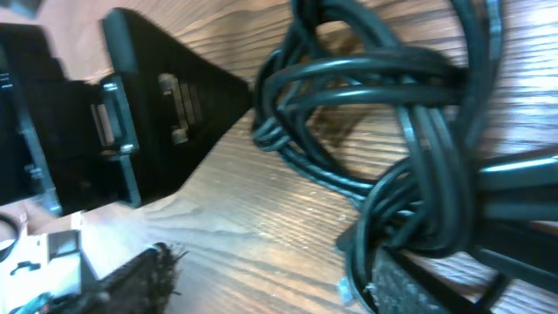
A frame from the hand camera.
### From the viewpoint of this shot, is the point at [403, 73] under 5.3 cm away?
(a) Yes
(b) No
(b)

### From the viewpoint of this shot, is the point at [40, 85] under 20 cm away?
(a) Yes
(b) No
(a)

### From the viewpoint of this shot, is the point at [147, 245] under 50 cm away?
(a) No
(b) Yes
(b)

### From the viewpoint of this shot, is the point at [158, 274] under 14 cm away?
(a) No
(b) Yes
(b)

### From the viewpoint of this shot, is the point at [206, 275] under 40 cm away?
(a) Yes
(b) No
(a)

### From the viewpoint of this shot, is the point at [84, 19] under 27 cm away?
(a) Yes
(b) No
(b)

